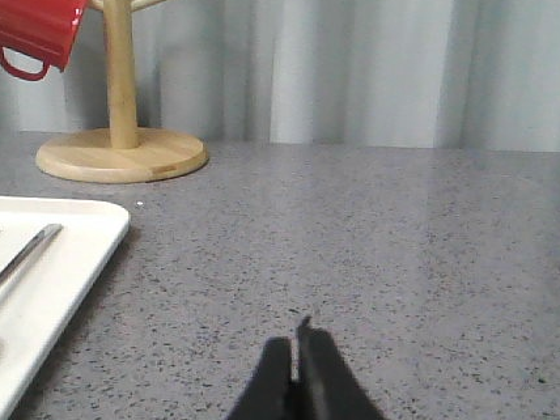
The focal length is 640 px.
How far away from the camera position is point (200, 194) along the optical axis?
1.696 ft

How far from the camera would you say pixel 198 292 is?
1.195 feet

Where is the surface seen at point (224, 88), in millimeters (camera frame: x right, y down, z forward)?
(-58, -127, 675)

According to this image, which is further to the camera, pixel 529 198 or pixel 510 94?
pixel 510 94

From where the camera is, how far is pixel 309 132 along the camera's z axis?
677 millimetres

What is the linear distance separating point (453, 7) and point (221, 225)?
341 millimetres

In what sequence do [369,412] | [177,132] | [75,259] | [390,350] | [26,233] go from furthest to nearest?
[177,132] → [26,233] → [75,259] → [390,350] → [369,412]

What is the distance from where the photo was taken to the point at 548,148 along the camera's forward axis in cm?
68.1

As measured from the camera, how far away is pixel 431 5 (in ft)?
2.061

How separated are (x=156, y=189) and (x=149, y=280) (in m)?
0.163

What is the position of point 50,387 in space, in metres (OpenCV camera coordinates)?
(-0.099, 0.076, 0.281)

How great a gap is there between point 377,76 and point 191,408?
46.8cm

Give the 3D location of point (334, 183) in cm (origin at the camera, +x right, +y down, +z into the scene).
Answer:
(4.7, -2.3, 55.4)

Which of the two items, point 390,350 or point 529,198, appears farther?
point 529,198

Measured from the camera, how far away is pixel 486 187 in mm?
563

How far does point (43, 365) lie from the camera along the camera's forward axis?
0.295 metres

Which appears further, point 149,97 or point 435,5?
point 149,97

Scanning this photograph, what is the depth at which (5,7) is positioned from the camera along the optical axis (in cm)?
50.7

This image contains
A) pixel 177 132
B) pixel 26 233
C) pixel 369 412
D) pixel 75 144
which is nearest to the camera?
pixel 369 412

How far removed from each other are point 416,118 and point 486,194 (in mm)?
154

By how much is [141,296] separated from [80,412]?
99 mm

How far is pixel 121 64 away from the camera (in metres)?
0.563

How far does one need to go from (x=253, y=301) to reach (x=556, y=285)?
184 mm
